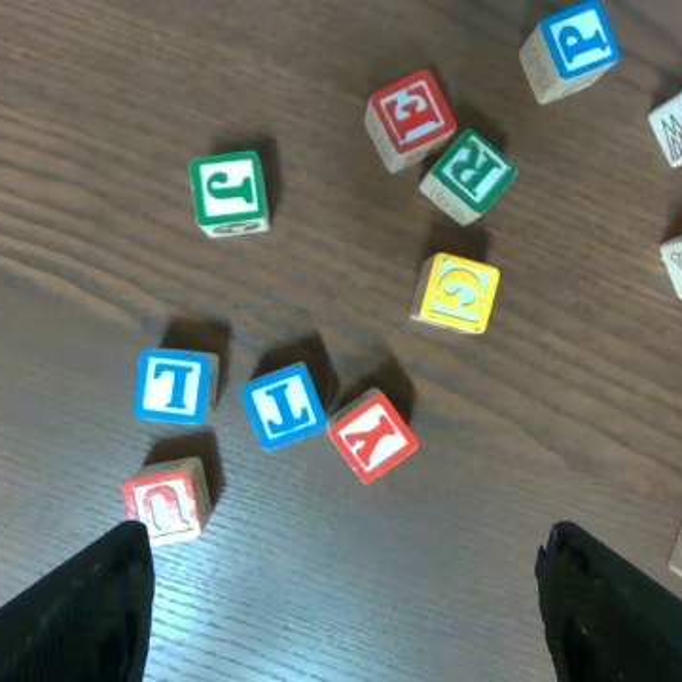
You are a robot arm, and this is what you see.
> Told to pick the object farther left in the photo, which should the robot choose: the red-faced cube located at (x=410, y=124) or the block located at (x=571, y=48)?
the red-faced cube
> Is pulling the block located at (x=571, y=48) to the right in the photo a way to move it away from the red-faced cube located at (x=410, y=124)?
yes
